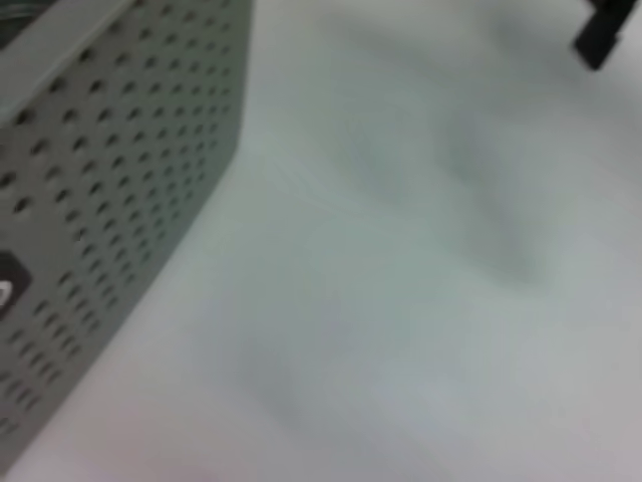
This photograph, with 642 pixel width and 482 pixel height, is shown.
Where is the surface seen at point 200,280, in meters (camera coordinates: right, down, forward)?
(-0.049, 0.015, 0.261)

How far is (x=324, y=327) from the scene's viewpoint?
0.26 meters

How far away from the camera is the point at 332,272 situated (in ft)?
0.89

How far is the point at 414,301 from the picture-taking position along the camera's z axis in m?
0.27

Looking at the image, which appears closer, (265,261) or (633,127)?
(265,261)

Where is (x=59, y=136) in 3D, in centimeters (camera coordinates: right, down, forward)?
(-5.6, -2.4, 13.7)

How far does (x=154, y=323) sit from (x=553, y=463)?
16.9cm

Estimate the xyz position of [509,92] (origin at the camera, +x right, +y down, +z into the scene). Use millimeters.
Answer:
(107, -83, 338)

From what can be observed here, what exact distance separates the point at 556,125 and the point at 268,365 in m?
0.20

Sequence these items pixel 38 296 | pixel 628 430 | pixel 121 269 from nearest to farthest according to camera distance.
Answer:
pixel 38 296 < pixel 121 269 < pixel 628 430

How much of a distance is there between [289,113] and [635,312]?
7.45 inches

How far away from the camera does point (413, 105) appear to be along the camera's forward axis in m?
0.32

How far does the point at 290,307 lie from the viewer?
0.857 feet

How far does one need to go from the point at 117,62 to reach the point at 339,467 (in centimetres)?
16.6

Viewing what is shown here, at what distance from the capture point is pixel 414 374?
0.838ft

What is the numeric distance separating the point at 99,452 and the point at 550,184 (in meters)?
0.24

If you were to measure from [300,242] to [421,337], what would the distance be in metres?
0.07

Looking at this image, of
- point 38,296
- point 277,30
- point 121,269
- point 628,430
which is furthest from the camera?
point 277,30

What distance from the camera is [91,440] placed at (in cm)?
22.6

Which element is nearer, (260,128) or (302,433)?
(302,433)

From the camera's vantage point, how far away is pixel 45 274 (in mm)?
163

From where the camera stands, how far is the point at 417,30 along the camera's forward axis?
0.35 m

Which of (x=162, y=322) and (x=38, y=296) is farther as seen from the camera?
(x=162, y=322)
